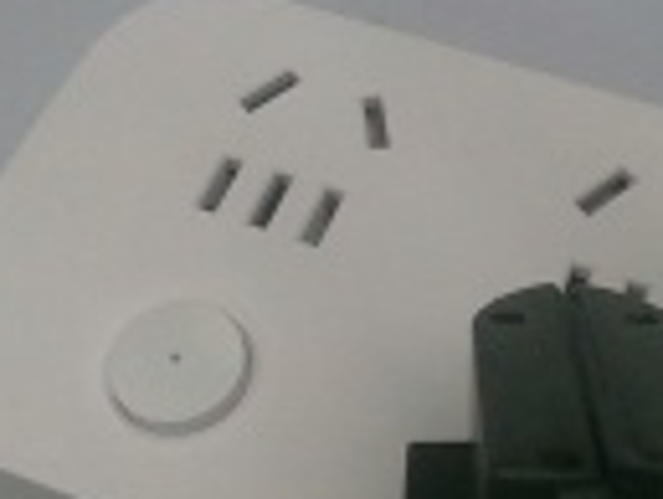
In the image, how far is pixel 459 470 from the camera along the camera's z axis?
8.5cm

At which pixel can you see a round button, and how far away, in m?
[177,367], 0.118 m

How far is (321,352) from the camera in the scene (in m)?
0.12

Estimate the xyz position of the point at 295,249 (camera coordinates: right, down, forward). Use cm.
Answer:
(-0.4, 0.0, 12.6)

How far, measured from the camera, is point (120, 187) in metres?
0.13

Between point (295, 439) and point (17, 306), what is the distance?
0.114 feet

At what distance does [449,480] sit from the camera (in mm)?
85

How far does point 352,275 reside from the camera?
12.3 centimetres

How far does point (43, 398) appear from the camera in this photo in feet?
0.39

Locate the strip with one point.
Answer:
[131,187]

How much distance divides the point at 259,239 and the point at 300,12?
34 millimetres

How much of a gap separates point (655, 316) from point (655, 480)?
0.077 feet

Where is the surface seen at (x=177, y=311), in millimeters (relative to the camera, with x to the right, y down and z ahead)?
(-16, 7, 121)

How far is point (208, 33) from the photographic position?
143mm

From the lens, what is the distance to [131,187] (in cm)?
13.2

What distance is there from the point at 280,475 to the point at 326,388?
10 mm
